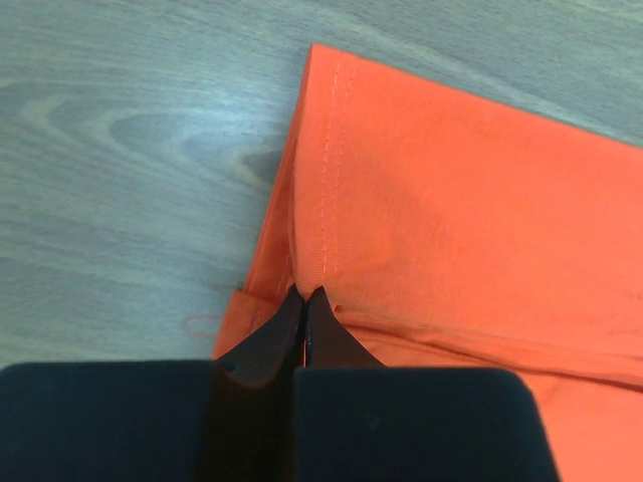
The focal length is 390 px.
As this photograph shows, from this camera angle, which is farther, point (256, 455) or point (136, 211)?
point (136, 211)

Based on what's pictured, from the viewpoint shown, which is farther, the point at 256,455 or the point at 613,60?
the point at 613,60

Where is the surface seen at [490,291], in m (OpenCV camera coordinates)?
(0.071, 0.019, 0.168)

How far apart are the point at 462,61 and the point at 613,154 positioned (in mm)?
76

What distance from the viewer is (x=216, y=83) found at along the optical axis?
14.5 cm

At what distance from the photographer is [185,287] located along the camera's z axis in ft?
0.525

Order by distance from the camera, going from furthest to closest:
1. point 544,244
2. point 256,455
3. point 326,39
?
point 544,244 → point 326,39 → point 256,455

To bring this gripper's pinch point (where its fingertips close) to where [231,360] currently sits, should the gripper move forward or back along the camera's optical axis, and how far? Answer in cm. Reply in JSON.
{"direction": "back", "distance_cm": 7.1}

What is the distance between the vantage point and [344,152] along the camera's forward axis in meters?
0.153

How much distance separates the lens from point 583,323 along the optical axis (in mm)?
174

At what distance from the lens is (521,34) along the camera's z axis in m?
0.153

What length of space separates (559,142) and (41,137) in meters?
0.201

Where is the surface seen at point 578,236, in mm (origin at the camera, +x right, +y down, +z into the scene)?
(110, -4, 169)

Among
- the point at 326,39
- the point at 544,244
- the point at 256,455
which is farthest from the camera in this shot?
the point at 544,244

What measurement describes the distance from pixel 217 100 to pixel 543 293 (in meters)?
0.157

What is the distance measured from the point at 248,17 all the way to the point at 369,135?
0.201ft

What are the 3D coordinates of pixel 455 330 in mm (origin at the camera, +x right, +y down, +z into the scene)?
(56, 36, 168)

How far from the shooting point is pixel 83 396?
0.032 metres

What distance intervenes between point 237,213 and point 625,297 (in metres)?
0.175

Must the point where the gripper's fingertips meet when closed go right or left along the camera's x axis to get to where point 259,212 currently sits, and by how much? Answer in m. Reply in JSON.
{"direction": "left", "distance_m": 0.020}

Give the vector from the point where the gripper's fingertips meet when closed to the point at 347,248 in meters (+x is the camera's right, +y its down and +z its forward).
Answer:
(0.015, -0.015, 0.010)

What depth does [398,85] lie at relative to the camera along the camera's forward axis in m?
0.149

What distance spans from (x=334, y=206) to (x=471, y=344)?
0.280 feet

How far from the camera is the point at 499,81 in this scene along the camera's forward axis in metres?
0.156

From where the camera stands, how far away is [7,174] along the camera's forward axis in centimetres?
14.4

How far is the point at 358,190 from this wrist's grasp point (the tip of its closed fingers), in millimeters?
44
